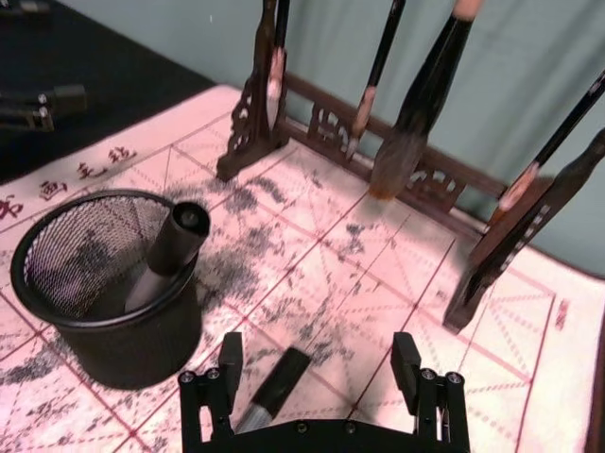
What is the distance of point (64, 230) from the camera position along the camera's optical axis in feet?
0.702

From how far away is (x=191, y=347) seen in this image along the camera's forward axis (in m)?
0.254

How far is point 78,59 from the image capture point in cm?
48.7

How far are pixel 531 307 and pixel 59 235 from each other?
36.6cm

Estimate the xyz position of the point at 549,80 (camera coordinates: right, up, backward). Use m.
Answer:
(0.206, 0.121, -0.304)

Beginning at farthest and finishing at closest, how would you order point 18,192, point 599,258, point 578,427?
point 599,258, point 18,192, point 578,427

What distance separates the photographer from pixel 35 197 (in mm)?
328

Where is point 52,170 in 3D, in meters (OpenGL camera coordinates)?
(-0.237, 0.054, -0.353)

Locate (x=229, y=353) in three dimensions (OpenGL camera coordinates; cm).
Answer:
(-2.8, -5.0, -14.7)

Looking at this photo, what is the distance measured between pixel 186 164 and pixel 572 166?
0.326 meters

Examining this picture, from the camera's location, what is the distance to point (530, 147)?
339 mm

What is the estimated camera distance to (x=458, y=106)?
35.4 cm

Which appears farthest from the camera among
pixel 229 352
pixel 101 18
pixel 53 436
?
pixel 101 18

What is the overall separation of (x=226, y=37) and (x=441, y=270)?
373 millimetres

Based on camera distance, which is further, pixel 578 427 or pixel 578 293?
pixel 578 293

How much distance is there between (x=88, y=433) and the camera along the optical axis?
0.716 ft

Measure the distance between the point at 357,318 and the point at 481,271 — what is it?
0.105 meters

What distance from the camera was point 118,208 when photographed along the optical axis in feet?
0.763

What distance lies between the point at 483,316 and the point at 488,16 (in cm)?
24.9

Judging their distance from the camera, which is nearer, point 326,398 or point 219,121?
point 326,398

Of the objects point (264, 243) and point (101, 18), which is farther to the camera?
point (101, 18)

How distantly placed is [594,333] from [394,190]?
21.5cm

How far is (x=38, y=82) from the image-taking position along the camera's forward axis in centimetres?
44.1
